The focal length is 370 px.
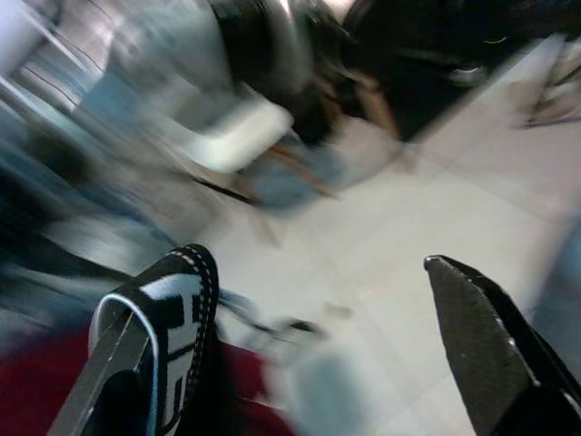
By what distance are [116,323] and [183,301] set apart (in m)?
0.013

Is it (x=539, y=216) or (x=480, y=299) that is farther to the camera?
(x=539, y=216)

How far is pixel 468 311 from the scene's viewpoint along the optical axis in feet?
0.272

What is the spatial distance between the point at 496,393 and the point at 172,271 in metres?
0.070

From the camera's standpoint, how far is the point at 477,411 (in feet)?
0.257

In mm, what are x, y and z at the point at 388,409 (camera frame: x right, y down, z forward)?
(214, 432, 820)

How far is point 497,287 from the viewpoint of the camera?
83 mm

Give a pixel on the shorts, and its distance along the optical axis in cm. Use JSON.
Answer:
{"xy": [177, 309], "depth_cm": 7.5}

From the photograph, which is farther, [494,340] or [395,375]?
[395,375]

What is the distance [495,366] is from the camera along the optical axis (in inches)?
2.84

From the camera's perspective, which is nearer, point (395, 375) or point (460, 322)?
point (460, 322)

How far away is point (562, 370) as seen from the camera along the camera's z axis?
0.211 feet

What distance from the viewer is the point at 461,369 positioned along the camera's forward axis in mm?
85

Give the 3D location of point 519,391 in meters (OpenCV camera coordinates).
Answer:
(0.041, 0.032, 0.066)

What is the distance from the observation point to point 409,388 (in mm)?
824

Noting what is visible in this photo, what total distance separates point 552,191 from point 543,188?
20 mm

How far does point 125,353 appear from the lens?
0.066m
